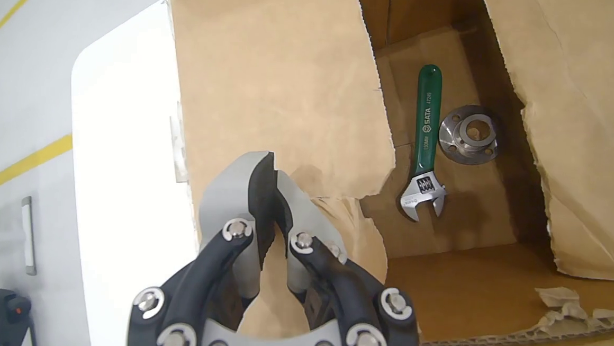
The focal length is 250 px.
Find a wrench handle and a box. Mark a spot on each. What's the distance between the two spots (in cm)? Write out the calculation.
Wrench handle: pixel (430, 81), depth ≈ 25.0 cm
Box: pixel (312, 8), depth ≈ 14.1 cm
Gap in the image plane ≈ 13.5 cm
Depth gap = 25.0 − 14.1 = 10.9 cm
Straight-line distance = √(gap in the image plane² + depth gap²) = √(13.5² + 10.9²) = 17.4 cm
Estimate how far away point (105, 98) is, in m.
0.434
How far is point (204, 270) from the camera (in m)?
0.078
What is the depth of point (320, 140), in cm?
13.4
